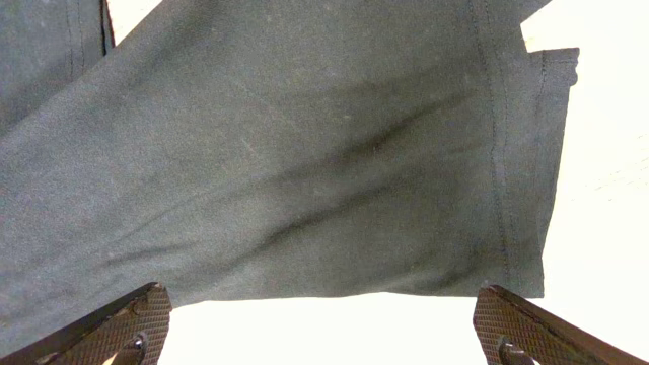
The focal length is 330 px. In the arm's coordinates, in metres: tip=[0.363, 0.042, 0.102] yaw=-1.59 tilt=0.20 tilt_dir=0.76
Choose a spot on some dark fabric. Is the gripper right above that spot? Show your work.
Dark fabric: pixel (300, 148)
Spot straight below the gripper: (348, 188)
Error right in the picture ≈ -0.029 m
Error up in the picture ≈ 0.022 m
Picture right, in the arm's axes = (cos(yaw), sin(yaw)) = (cos(-1.59), sin(-1.59)) = (-0.019, -1.000)
Picture up, in the arm's axes = (-sin(yaw), cos(yaw)) = (1.000, -0.019)
Move = error right × picture right + error up × picture up = -0.029 × (-0.019, -1.000) + 0.022 × (1.000, -0.019) = (0.023, 0.029) m
Target = tip + move = (0.363, 0.042) + (0.023, 0.029) = (0.386, 0.071) m
Length of the move = √(0.023² + 0.029²) = 0.037 m
Lined up (within 0.02 m)? 0.037 ≥ 0.02, so no
